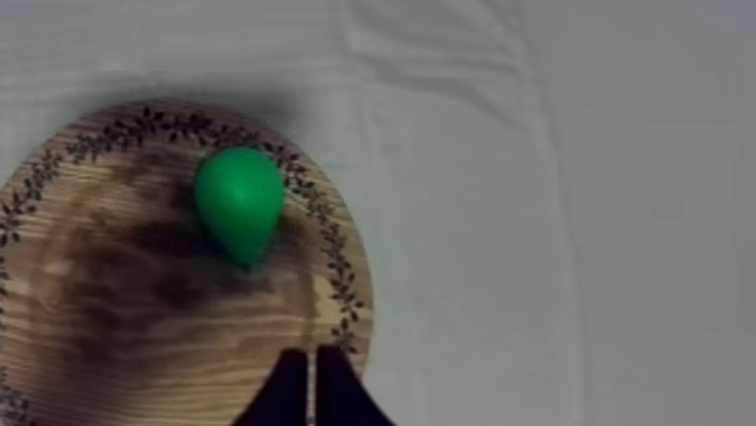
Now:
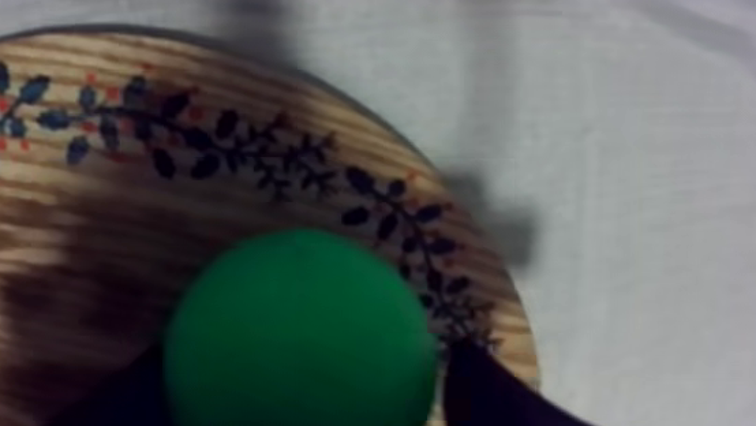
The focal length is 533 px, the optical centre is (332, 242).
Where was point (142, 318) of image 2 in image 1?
[193, 202]
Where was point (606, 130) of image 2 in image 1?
[367, 129]
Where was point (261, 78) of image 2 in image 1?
[234, 115]
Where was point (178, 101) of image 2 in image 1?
[208, 123]
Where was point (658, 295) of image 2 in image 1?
[418, 202]
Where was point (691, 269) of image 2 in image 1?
[435, 190]
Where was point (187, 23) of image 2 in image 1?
[208, 100]
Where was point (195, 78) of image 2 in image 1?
[213, 115]
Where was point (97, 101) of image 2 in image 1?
[181, 122]
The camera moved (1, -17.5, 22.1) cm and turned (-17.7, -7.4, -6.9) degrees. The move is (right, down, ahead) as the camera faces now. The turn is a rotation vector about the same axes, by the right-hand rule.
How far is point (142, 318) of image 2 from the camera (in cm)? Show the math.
Same point in image 1: (193, 202)
Lens distortion: too large to triangulate
Estimated depth ≈ 13.9 cm
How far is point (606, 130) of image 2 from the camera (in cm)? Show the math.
Same point in image 1: (367, 129)
Lens distortion: too large to triangulate
Estimated depth ≈ 15.5 cm
